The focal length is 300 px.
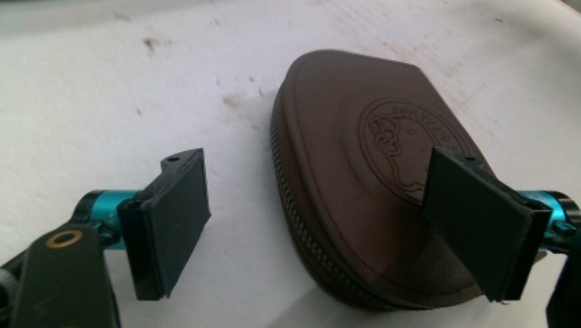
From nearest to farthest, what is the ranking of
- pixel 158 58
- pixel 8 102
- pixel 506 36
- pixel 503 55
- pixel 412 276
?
pixel 412 276
pixel 8 102
pixel 158 58
pixel 503 55
pixel 506 36

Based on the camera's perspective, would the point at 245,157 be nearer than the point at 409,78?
Yes

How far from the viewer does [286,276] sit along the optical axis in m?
0.103

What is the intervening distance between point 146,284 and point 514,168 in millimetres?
194

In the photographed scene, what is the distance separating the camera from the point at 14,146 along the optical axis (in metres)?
0.102

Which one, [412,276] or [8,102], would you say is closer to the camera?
[412,276]

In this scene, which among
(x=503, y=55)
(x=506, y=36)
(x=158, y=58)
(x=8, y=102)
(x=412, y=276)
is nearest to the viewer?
(x=412, y=276)

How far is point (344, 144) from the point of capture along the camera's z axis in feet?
0.329

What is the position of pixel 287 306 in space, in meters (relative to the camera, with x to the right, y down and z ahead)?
(-0.001, 0.047, 0.098)

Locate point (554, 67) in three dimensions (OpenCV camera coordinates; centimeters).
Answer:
(23.4, -8.6, 26.4)

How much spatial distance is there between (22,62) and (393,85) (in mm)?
160

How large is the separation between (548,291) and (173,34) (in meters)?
0.210

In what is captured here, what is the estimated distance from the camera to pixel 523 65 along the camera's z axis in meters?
0.250

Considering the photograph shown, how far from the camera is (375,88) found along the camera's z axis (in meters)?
0.133

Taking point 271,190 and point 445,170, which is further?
point 271,190

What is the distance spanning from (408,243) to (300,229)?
33 mm

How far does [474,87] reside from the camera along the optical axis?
0.678 ft

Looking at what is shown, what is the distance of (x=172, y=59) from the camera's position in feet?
0.469

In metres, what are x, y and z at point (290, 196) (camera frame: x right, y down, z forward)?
(0.000, 0.010, 0.093)

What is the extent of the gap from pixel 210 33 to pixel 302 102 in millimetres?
87

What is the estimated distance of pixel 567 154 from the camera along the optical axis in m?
0.194

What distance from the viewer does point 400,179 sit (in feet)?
0.328

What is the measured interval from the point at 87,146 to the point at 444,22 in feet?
0.901
